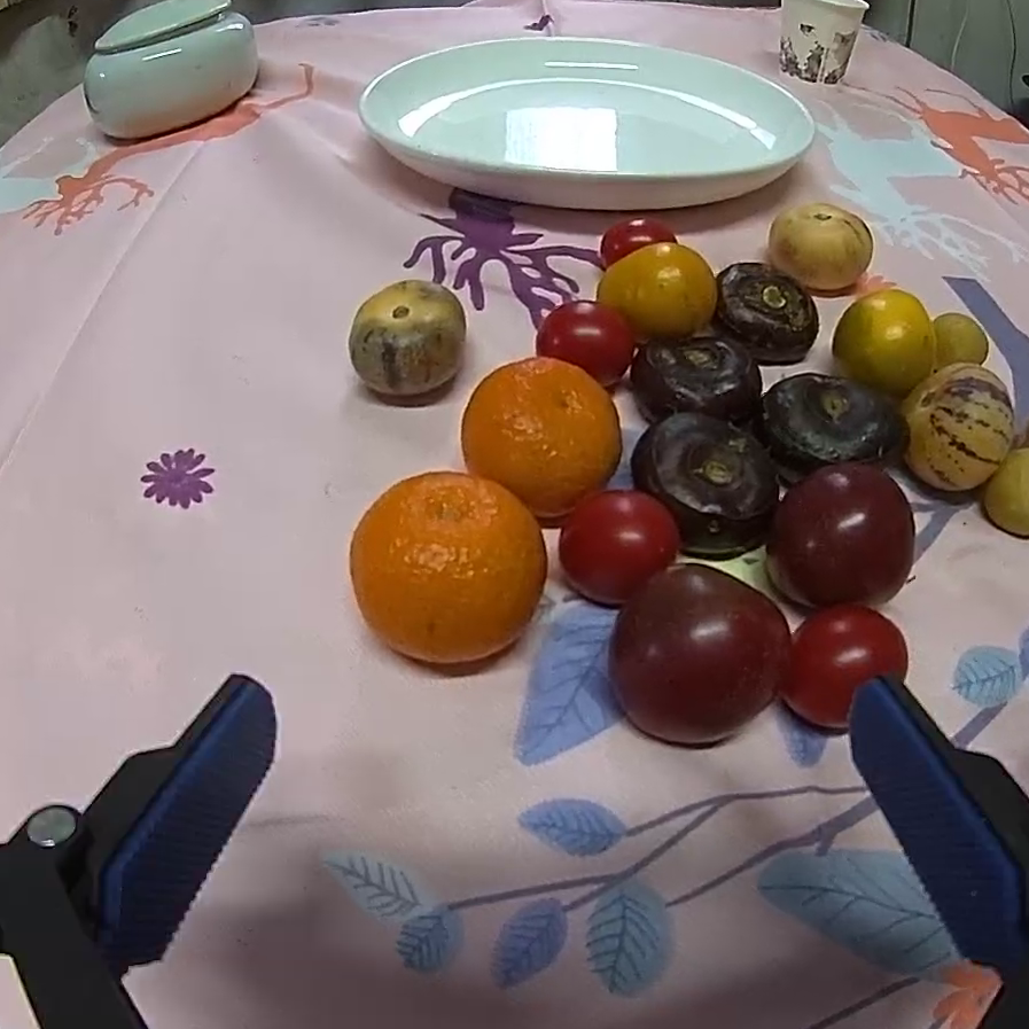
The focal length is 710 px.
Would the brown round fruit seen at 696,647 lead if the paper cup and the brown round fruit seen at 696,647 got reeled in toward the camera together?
yes
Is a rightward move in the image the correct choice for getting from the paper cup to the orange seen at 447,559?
no
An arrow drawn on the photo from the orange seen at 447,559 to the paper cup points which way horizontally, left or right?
right
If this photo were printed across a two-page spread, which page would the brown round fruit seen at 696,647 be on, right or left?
right
